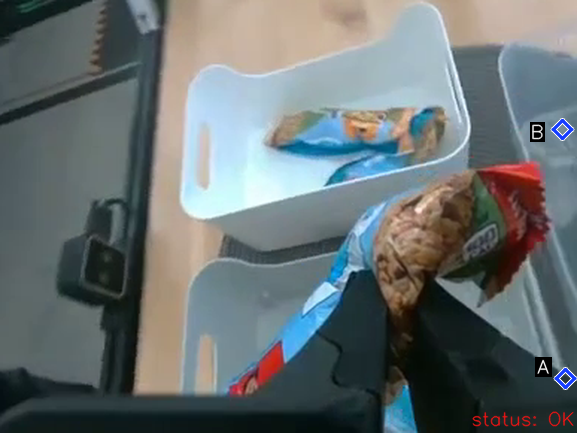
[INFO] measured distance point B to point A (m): 0.335
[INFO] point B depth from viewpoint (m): 0.333
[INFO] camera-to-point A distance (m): 0.057
